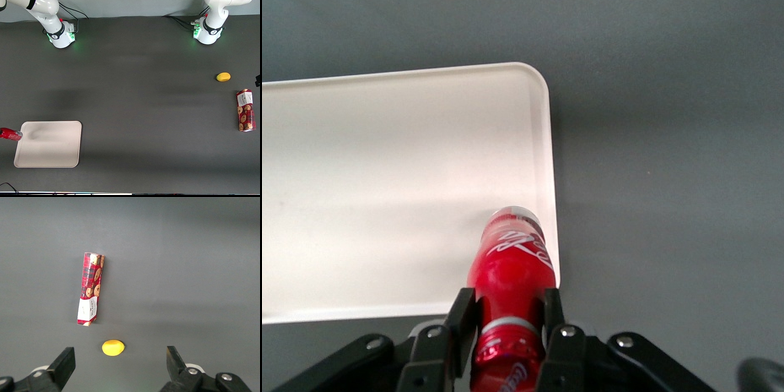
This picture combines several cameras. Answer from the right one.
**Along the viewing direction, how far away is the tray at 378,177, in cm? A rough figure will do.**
36 cm

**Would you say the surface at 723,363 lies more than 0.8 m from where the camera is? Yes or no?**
No

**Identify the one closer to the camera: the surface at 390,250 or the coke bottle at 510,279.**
The coke bottle at 510,279

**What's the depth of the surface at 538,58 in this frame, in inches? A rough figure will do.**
13 in

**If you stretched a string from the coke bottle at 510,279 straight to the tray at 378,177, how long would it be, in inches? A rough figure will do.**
10 in

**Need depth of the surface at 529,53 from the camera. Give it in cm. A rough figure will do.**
34 cm

